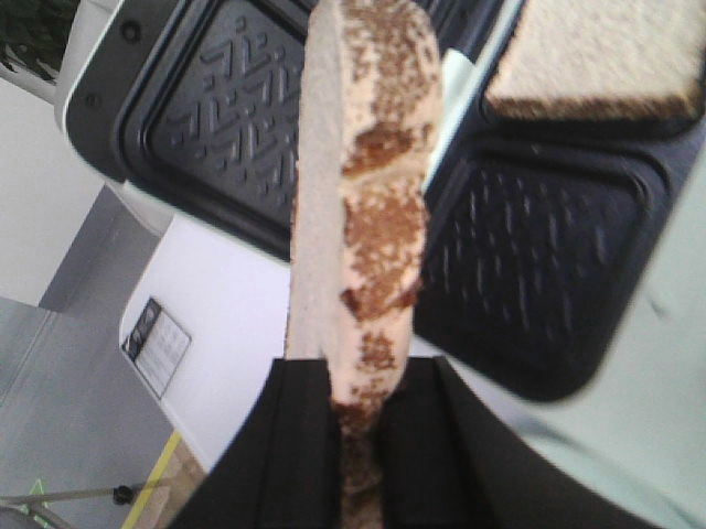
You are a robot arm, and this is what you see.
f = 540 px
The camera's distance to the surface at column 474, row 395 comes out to 0.11m.
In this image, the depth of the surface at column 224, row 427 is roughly 0.47m.
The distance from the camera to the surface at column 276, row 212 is 0.31m.
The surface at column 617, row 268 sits 0.24m from the camera.
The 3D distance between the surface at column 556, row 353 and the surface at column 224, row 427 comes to 0.32m.
